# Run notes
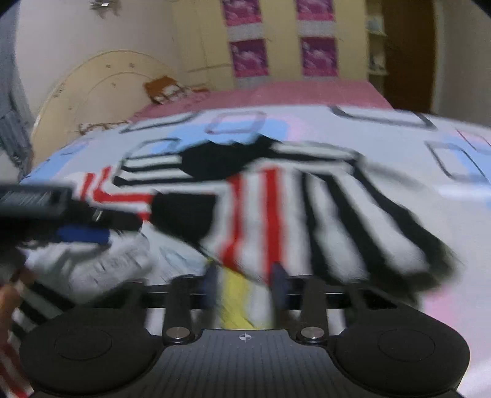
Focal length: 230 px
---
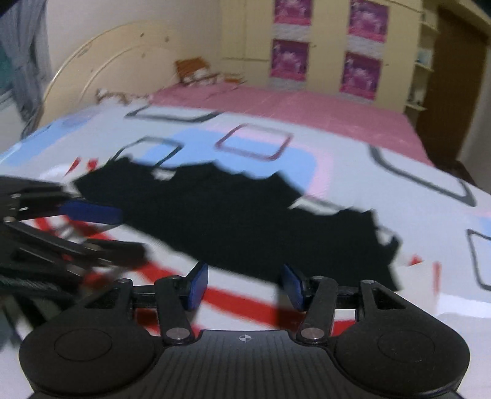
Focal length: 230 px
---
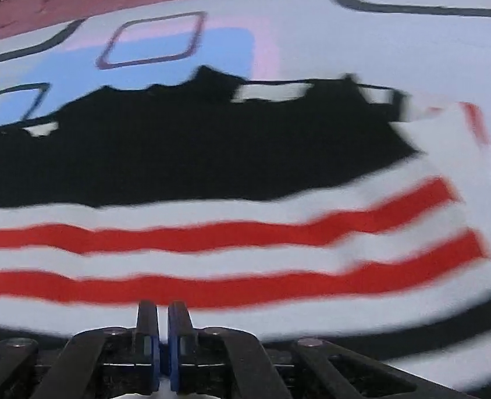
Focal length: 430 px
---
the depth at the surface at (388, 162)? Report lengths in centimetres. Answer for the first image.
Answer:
29.1
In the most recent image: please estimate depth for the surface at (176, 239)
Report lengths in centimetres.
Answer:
22.0
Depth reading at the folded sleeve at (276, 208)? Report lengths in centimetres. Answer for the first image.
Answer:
23.7
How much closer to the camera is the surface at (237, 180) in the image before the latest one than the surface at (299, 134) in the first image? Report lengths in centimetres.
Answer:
10.7
